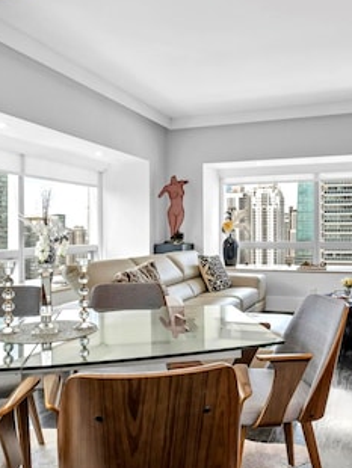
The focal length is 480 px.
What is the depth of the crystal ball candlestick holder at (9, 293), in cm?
197.1
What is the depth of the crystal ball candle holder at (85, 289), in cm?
212.4
